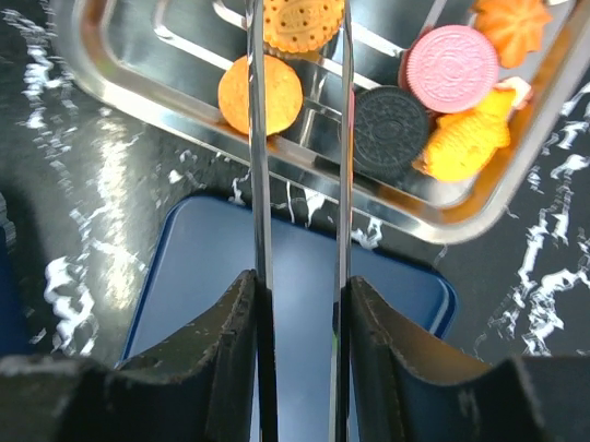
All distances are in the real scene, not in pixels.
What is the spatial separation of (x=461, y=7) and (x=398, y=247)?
138mm

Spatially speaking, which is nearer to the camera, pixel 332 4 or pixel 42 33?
pixel 332 4

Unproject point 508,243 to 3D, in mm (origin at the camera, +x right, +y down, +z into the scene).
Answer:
(135, 15, 265)

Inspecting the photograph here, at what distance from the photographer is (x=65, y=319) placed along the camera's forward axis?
0.864 ft

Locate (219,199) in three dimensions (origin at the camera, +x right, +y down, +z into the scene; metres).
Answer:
(-0.043, -0.012, 0.245)

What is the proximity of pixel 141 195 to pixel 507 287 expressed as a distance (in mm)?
235

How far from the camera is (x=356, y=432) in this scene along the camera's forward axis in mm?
95

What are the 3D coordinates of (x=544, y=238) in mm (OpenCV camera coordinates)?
(159, 11, 265)

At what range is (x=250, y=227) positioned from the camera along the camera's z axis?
0.831ft

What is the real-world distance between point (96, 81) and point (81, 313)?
138 millimetres

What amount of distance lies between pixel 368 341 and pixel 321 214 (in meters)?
0.168

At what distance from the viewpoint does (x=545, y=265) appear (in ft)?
0.888

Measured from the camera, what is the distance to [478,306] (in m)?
0.276

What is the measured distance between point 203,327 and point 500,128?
0.662 ft

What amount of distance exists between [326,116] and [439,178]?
0.235 feet

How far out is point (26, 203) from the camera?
0.243m

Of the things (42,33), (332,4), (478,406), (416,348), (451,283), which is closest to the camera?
(478,406)

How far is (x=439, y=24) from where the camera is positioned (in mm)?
227

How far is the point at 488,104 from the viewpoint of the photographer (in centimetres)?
22.5

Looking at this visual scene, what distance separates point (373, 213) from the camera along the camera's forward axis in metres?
0.244

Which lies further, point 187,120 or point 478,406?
point 187,120

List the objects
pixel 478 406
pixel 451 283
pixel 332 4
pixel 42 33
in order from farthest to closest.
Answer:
pixel 451 283 → pixel 42 33 → pixel 332 4 → pixel 478 406

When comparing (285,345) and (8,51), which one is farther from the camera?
(285,345)
